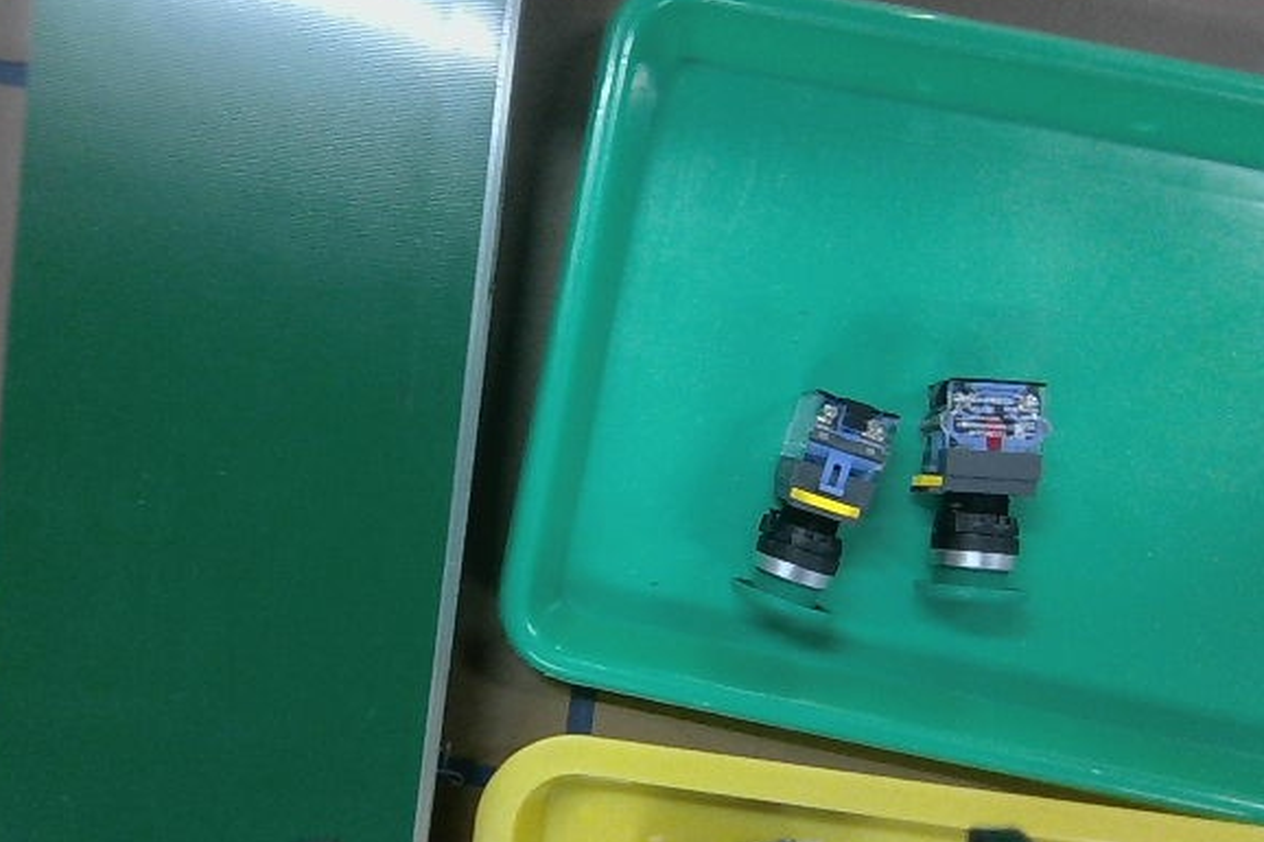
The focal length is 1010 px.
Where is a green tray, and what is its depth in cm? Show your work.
Pixel: (869, 202)
Endpoints: (877, 743), (1015, 31)
Apparent size = √((1015 - 877)² + (743 - 31)²) = 725 px
Actual size ≈ 25.2 cm
Distance from the camera = focal length × actual size / apparent size = 1010 × 25.2 / 725 = 35.1 cm
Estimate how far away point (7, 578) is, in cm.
32.9
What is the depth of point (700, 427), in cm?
38.1
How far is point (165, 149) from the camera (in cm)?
32.0
